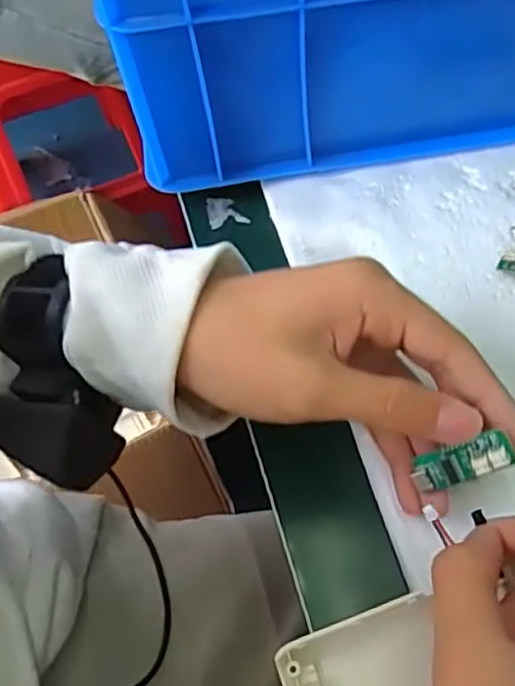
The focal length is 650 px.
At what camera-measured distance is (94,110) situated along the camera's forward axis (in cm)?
138.2

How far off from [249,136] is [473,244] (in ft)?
0.446

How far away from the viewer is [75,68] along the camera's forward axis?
893 mm

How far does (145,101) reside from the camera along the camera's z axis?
1.079ft

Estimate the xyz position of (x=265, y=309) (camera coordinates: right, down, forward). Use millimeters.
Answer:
(4, -13, 239)

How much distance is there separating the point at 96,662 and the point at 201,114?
0.303 metres

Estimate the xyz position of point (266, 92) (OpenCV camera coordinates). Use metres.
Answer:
(0.006, -0.132, 0.334)

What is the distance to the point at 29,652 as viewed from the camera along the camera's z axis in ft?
1.069

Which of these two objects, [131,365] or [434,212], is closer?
[131,365]

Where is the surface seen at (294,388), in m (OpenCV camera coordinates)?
(0.014, 0.015, 0.228)

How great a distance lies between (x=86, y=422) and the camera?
0.898 ft

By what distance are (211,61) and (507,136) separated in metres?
0.180

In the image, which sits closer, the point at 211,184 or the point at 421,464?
the point at 421,464

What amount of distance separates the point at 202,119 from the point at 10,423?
177mm

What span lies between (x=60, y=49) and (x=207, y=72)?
63.2cm

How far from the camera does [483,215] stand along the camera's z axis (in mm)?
343

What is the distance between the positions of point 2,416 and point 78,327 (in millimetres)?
71

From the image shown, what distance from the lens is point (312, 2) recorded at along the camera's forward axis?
0.286 meters

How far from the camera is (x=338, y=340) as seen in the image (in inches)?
9.47

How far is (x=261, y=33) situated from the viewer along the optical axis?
30.0 cm
